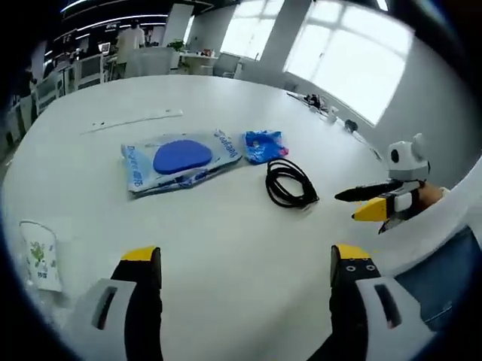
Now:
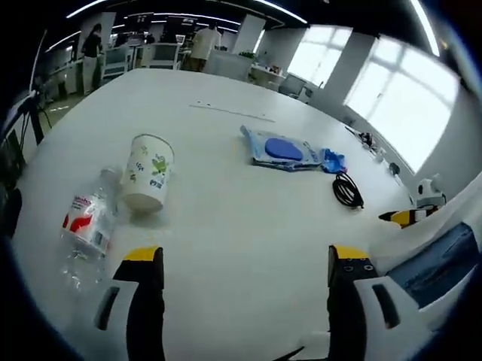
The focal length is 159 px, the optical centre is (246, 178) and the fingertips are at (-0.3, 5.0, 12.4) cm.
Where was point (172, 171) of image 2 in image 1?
[56, 241]
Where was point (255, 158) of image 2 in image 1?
[134, 189]
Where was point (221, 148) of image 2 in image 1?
[102, 185]
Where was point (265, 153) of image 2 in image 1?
[153, 172]
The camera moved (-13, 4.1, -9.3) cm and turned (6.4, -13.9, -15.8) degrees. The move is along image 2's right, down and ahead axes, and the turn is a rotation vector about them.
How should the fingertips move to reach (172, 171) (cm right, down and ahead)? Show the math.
Same point in image 1: (56, 241)
Lens distortion: too large to triangulate
Depth by eye ≈ 23.9 cm
Right of the camera ≈ -11.9 cm
Down from the camera ≈ -1.2 cm
From the fingertips = (right, down, depth) - fingertips = (-11.9, -1.2, 23.9) - (-0.3, 5.0, 12.4) = (-11.6, -6.2, 11.5) cm
If I closed now, would that point be between the fingertips? no
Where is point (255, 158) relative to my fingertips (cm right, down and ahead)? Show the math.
Same point in image 1: (134, 189)
Lens distortion: too large to triangulate
Depth by eye ≈ 31.3 cm
Right of the camera = (x - centre x) · depth / focal length = (255 - 246) · 31.3 / 159 = 1.8 cm
Down from the camera = (y - centre y) · depth / focal length = (158 - 178) · 31.3 / 159 = -3.9 cm
From the fingertips = (right, down, depth) - fingertips = (1.8, -3.9, 31.3) - (-0.3, 5.0, 12.4) = (2.1, -8.9, 18.9) cm
If I closed now, would that point be between the fingertips? no
